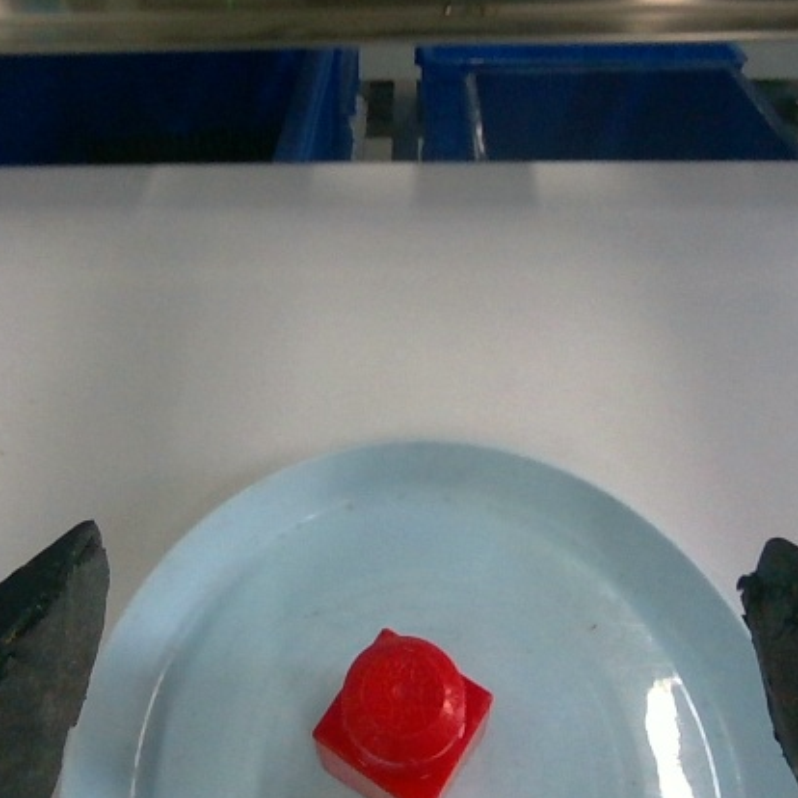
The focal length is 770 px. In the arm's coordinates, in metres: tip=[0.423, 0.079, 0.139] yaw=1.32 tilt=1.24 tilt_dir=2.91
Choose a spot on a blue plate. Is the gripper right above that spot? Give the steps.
Blue plate: pixel (536, 536)
Going straight down, the gripper lands at: (419, 748)
Error right in the picture ≈ 0.041 m
Error up in the picture ≈ 0.074 m
Picture right, in the arm's axes = (cos(yaw), sin(yaw)) = (cos(1.32), sin(1.32)) = (0.248, 0.969)
Picture up, in the arm's axes = (-sin(yaw), cos(yaw)) = (-0.969, 0.248)
Move = error right * picture right + error up * picture up = 0.041 * (0.248, 0.969) + 0.074 * (-0.969, 0.248) = (-0.062, 0.058) m
Target = tip + move = (0.423, 0.079) + (-0.062, 0.058) = (0.361, 0.137) m
Distance to move = sqrt((-0.062)^2 + 0.058^2) = 0.085 m
Lined up (within 0.02 m)? 0.085 >= 0.02, so no
